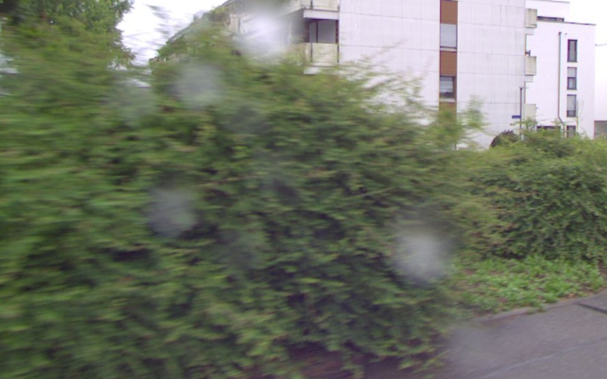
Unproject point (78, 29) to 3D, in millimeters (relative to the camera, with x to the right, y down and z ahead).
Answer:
(-16892, -11688, 51312)

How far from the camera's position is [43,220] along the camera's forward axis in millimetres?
3040

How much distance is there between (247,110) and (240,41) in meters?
20.4

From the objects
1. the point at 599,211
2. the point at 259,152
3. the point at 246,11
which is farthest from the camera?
the point at 246,11

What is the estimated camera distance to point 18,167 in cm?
320

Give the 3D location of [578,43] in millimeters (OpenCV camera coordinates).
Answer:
(30047, -15357, 71561)

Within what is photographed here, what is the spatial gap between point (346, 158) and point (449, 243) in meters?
4.12

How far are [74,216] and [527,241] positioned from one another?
17.4ft

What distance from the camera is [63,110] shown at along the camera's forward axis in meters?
3.43

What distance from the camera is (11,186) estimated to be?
10.00 feet

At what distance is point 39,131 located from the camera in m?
3.27

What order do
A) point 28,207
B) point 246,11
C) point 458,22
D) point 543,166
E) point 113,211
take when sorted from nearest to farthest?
point 28,207 < point 113,211 < point 543,166 < point 458,22 < point 246,11

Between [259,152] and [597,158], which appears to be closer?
[259,152]

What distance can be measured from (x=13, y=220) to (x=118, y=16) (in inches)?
2344

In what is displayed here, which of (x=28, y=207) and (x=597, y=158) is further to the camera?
(x=597, y=158)

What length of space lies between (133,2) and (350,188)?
59.9 metres

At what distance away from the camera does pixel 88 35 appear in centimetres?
5077

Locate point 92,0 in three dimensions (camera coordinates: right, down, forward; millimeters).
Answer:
(-16257, -14138, 52436)

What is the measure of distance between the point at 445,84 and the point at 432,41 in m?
2.40

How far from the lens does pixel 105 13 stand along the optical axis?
54.2 m

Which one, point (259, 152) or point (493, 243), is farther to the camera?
point (493, 243)

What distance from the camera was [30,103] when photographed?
3547mm

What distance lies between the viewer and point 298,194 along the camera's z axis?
3.83 metres
